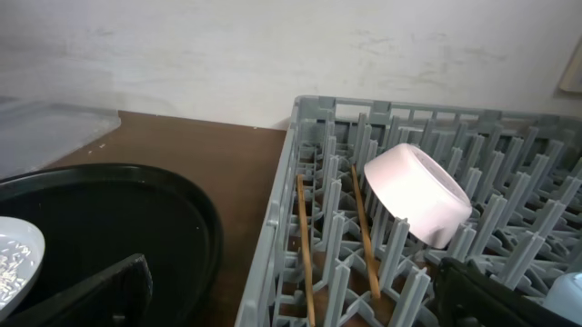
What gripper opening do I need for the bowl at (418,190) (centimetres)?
10.3 centimetres.
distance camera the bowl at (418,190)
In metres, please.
0.278 metres.
